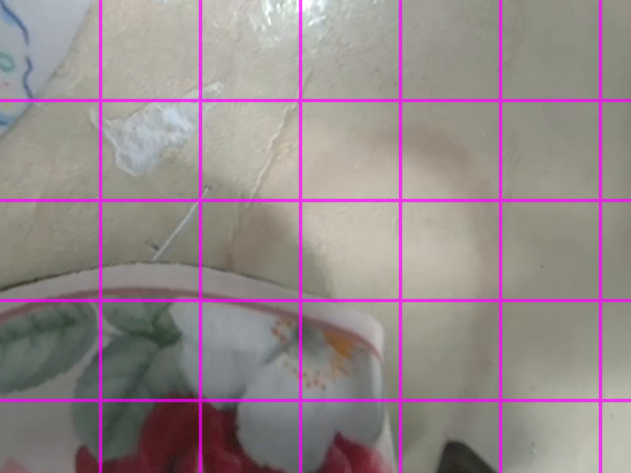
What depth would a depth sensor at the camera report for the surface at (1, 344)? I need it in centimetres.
approx. 9.1 cm
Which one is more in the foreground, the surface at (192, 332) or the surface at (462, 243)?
the surface at (192, 332)
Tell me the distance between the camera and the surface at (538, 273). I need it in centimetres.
approx. 19.7 cm
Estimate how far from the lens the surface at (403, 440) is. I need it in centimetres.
approx. 16.5 cm
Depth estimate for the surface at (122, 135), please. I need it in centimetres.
approx. 10.1 cm
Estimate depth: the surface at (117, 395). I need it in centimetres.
approx. 10.3 cm
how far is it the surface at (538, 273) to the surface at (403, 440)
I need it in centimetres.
approx. 7.2 cm
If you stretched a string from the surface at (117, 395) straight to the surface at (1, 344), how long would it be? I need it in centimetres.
approx. 2.4 cm
